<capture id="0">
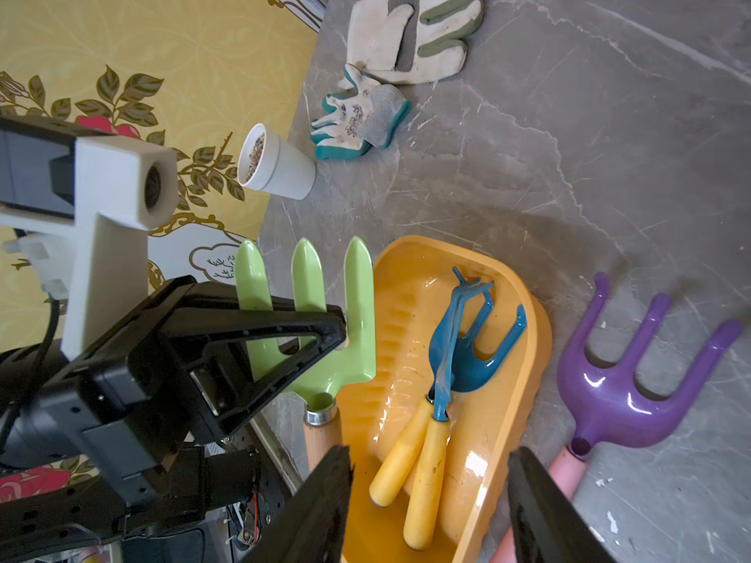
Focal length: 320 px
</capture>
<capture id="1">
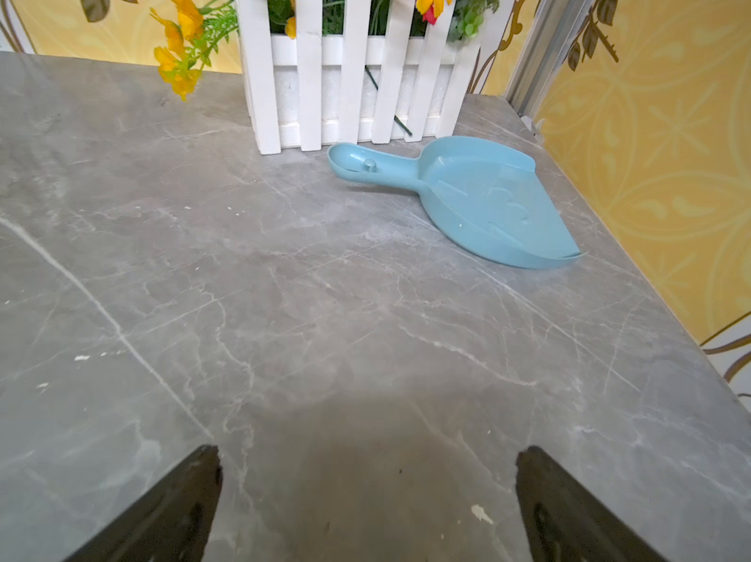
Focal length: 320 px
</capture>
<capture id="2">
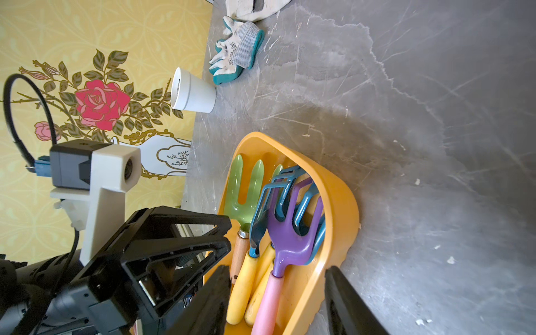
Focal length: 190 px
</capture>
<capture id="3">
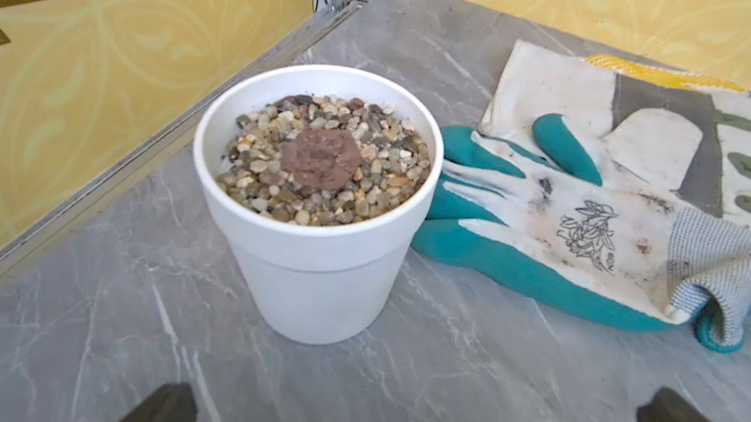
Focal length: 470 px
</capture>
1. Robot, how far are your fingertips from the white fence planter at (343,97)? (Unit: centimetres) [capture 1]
26.9
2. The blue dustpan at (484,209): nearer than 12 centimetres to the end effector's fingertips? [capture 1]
No
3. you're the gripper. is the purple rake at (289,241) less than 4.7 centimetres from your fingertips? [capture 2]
No
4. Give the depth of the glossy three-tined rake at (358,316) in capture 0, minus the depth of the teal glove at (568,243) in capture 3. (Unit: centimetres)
-6.0
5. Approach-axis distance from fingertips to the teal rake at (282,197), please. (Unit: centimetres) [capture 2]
11.8
